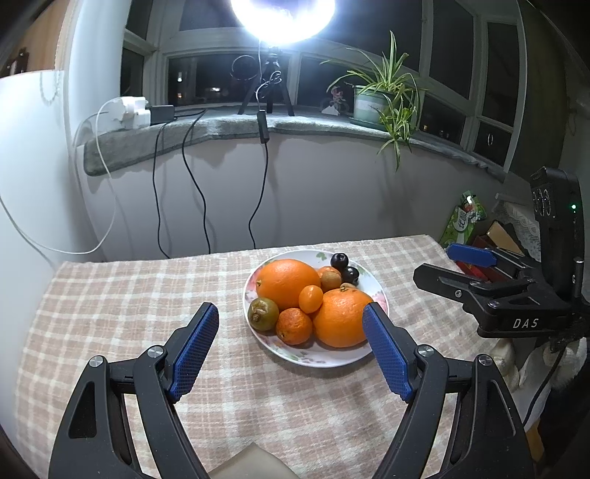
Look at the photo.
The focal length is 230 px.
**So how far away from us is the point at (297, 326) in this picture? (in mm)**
209 millimeters from the camera.

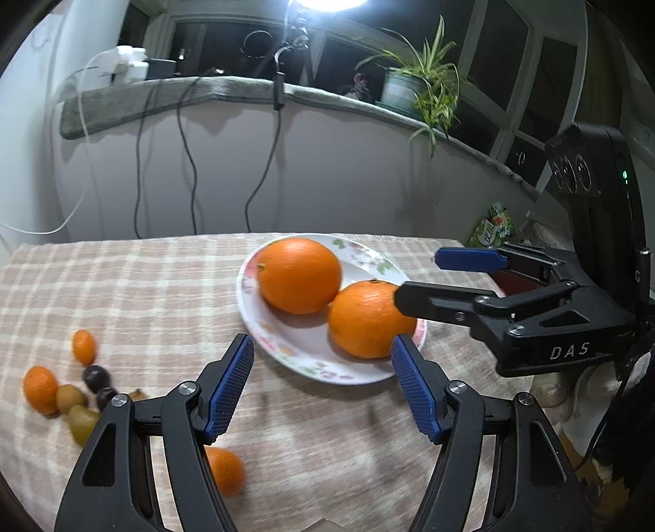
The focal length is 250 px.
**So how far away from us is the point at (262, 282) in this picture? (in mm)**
197 millimeters from the camera.

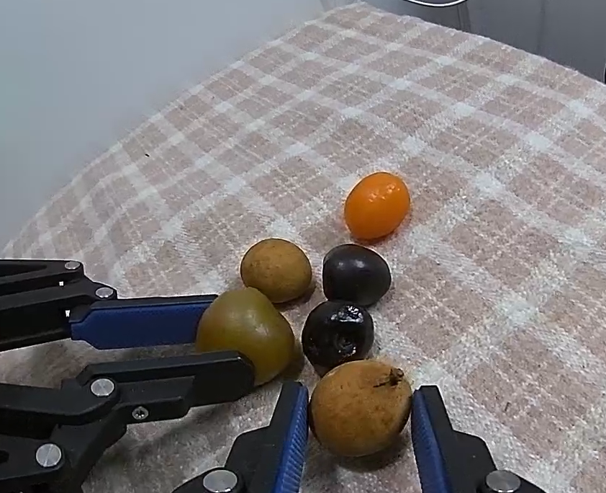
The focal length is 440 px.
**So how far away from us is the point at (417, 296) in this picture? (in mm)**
157 millimeters from the camera.

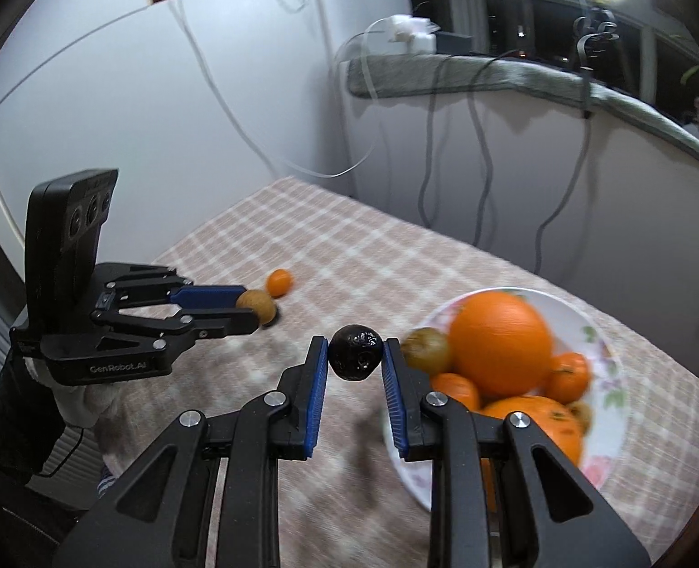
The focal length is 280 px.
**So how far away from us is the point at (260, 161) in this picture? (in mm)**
446 millimeters from the camera.

